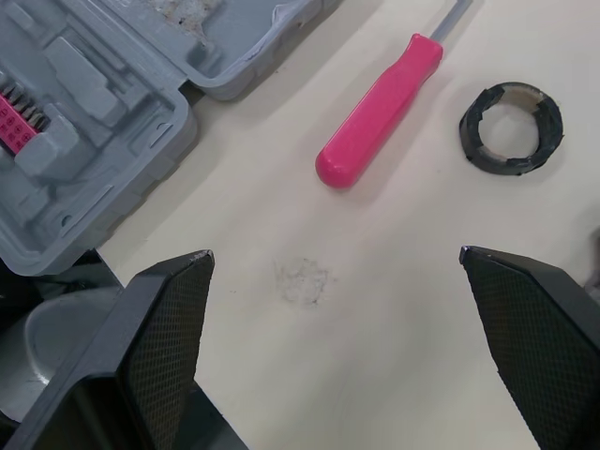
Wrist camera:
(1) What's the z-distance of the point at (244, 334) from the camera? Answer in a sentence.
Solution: The range from the camera to the point at (244, 334) is 17.3 centimeters.
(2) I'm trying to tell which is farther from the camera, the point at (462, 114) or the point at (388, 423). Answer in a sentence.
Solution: Of the point at (462, 114) and the point at (388, 423), the one with the larger depth is the point at (462, 114).
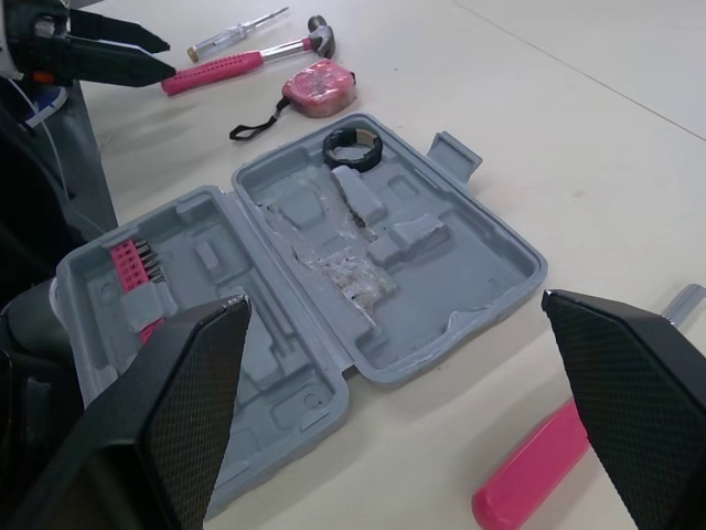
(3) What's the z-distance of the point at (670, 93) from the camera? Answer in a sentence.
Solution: The range from the camera to the point at (670, 93) is 33.9 centimeters.
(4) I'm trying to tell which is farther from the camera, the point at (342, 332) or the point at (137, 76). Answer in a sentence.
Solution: Of the point at (342, 332) and the point at (137, 76), the one with the larger depth is the point at (137, 76).
